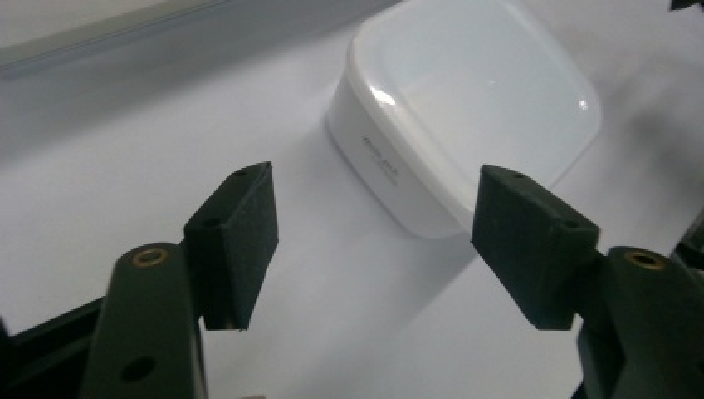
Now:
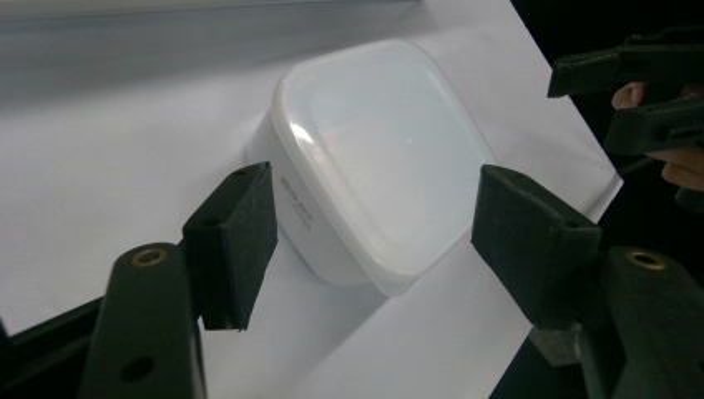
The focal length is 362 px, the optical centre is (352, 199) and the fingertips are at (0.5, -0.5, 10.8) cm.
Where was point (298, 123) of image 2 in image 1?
[375, 82]
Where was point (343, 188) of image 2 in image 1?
[428, 141]
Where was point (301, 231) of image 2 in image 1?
[387, 188]
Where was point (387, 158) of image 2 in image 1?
[472, 106]
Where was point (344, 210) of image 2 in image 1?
[431, 162]
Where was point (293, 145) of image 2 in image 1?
[373, 104]
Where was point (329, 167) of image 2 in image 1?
[411, 121]
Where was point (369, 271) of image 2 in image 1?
[462, 221]
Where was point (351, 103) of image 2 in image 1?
[427, 53]
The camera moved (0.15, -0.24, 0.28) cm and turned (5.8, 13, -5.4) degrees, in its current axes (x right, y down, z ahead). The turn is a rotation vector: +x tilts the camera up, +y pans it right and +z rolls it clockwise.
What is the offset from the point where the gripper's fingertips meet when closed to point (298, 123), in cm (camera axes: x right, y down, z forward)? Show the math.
Match in image 1: (375, 82)
Lens distortion: small
Corrected for the turn = (375, 82) rotated by (-5.8, -13, 5.4) degrees = (302, 119)
Parallax in x = 302 − 298 = 4 px, too small to triangulate
Depth ≈ 15.1 cm
Right of the camera = (x − centre x) × depth / focal length = (298 − 352) × 15.1 / 362 = -2.3 cm
Down from the camera = (y − centre y) × depth / focal length = (123 − 199) × 15.1 / 362 = -3.2 cm
Offset = (right, down, depth) − fingertips = (-2.3, -3.2, 15.1) − (0.5, -0.5, 10.8) = (-2.8, -2.7, 4.3) cm
Between the fingers? no
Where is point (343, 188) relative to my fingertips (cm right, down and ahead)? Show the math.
Match in image 1: (428, 141)
Lens distortion: small
Corrected for the turn = (428, 141) rotated by (-5.8, -13, 5.4) degrees = (348, 182)
Parallax in y = 182 − 188 = -6 px, too small to triangulate
Depth ≈ 15.3 cm
Right of the camera = (x − centre x) × depth / focal length = (343 − 352) × 15.3 / 362 = -0.4 cm
Down from the camera = (y − centre y) × depth / focal length = (188 − 199) × 15.3 / 362 = -0.5 cm
Offset = (right, down, depth) − fingertips = (-0.4, -0.5, 15.3) − (0.5, -0.5, 10.8) = (-0.9, 0.0, 4.5) cm
Between the fingers? no
